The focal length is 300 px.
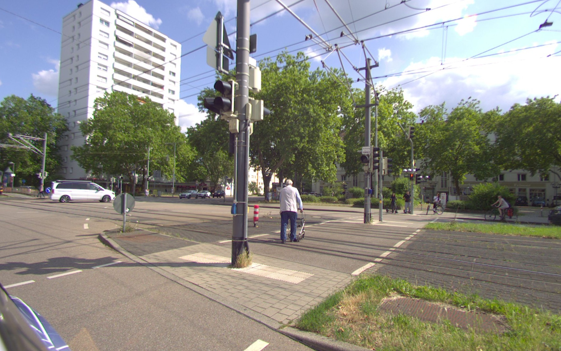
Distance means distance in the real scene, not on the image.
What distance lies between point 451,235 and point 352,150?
158ft

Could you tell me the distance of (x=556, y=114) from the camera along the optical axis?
1688 inches

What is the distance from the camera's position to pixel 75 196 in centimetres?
2614

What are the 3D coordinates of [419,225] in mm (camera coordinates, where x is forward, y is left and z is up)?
(13667, -6273, -2227)

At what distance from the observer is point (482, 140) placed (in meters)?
47.7

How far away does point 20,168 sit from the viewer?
64.0 metres

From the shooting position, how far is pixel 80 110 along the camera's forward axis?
71625 millimetres

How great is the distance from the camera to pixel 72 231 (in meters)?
9.86

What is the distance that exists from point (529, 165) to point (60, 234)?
6842 centimetres

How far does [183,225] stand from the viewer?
11952mm

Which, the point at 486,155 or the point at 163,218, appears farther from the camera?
the point at 486,155

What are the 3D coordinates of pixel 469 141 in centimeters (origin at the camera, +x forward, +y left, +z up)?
(4741, -2966, 516)

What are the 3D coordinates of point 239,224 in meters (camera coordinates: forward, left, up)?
(12.68, 1.76, -2.04)

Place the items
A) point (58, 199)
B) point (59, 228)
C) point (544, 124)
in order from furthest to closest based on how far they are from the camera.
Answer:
point (544, 124) → point (58, 199) → point (59, 228)

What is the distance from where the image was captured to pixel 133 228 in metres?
10.8

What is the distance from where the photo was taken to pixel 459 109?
51265 millimetres

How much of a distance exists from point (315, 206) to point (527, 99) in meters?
40.8

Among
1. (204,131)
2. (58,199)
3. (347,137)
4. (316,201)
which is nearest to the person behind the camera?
(58,199)

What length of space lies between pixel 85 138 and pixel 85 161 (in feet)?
19.4

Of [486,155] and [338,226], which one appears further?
[486,155]

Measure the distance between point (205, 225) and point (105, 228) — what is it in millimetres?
3618

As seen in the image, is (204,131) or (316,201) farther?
(316,201)

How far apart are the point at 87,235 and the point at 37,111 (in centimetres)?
8136
